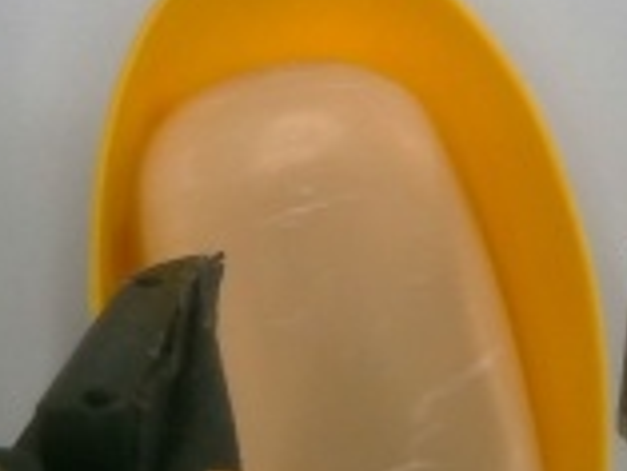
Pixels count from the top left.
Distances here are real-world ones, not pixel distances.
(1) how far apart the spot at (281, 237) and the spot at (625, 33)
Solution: 10.5 centimeters
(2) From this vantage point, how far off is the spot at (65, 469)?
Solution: 7.1 centimeters
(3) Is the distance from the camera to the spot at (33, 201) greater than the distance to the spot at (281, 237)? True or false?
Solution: True
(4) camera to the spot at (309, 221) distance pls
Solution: 15.1 centimeters
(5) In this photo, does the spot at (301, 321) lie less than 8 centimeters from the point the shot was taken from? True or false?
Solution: False
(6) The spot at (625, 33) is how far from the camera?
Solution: 20.2 centimeters
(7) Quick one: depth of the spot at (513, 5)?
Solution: 19.8 centimeters
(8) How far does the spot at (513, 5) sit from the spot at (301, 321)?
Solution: 9.6 centimeters
